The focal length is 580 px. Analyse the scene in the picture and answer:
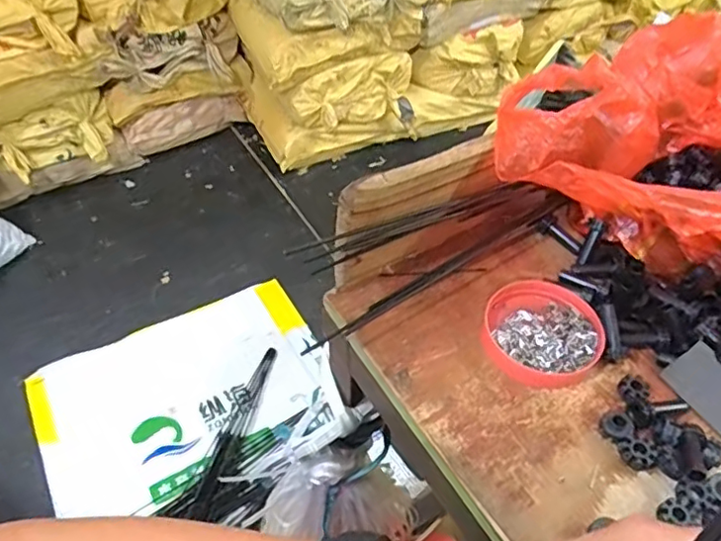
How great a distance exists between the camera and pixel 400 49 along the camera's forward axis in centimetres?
158.2

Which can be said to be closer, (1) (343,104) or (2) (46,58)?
(2) (46,58)

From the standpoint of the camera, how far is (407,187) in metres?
0.403

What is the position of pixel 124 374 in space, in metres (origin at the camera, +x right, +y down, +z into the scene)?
(-0.526, 0.231, 1.294)

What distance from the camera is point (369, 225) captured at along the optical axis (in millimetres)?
408

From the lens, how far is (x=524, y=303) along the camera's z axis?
43.4cm

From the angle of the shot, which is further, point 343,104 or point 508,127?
point 343,104

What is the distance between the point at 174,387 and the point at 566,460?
3.505ft

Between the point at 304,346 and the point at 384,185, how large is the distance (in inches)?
38.68

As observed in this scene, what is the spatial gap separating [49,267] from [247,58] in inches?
31.02

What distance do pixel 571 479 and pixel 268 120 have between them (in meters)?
1.512

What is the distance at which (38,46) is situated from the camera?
4.438 feet

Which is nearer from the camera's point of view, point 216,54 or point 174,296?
point 174,296

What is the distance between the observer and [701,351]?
0.385 meters

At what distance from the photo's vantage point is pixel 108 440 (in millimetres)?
1201

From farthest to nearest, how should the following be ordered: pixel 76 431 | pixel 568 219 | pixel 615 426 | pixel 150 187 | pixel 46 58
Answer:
pixel 150 187
pixel 46 58
pixel 76 431
pixel 568 219
pixel 615 426

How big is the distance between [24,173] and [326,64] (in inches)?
34.69

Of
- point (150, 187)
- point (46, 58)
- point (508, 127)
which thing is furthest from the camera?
point (150, 187)

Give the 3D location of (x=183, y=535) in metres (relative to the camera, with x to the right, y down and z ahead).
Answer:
(-0.083, 0.124, 0.273)

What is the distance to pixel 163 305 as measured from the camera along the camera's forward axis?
142.1cm

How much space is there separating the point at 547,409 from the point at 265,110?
4.901 feet

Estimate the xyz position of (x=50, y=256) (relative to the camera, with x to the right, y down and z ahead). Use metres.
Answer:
(-0.807, -0.036, 1.516)

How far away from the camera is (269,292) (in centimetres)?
143.6
